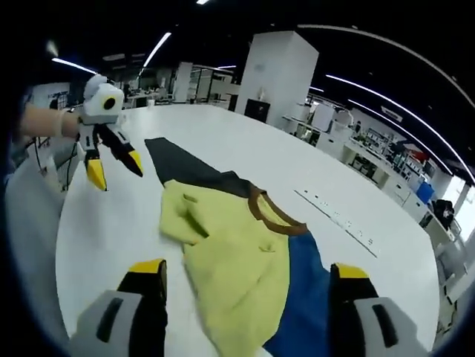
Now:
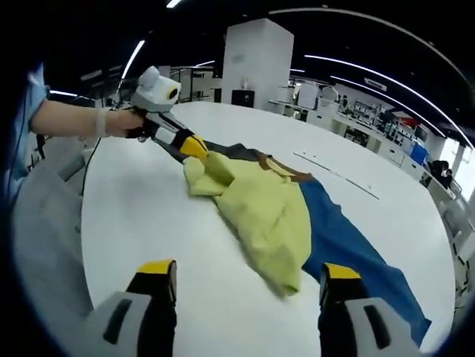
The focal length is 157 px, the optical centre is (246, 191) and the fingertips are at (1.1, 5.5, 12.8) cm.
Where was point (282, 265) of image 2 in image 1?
[237, 344]
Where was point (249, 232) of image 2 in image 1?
[208, 308]
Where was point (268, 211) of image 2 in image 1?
[237, 284]
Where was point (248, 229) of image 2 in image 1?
[208, 303]
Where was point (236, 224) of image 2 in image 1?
[198, 290]
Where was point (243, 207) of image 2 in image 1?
[209, 274]
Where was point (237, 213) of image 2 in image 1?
[201, 279]
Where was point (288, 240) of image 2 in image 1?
[253, 318]
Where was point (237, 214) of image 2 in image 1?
[200, 280]
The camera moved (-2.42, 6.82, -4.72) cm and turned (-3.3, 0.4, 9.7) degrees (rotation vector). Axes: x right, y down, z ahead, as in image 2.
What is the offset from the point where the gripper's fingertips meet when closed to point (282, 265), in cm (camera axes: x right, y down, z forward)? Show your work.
In image 1: (237, 344)
Lens distortion: too large to triangulate
Depth ≈ 15.7 cm
Right of the camera ≈ 4.0 cm
Down from the camera ≈ 8.2 cm
Offset = (right, down, depth) - fingertips = (4.0, 8.2, 15.7) - (1.1, 5.5, 12.8) = (2.9, 2.7, 2.9) cm
Between the fingers? no
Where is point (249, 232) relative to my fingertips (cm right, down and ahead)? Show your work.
In image 1: (208, 308)
Lens distortion: too large to triangulate
Depth ≈ 18.5 cm
Right of the camera ≈ 0.3 cm
Down from the camera ≈ 5.0 cm
Offset = (right, down, depth) - fingertips = (0.3, 5.0, 18.5) - (1.1, 5.5, 12.8) = (-0.8, -0.5, 5.7) cm
Between the fingers? no
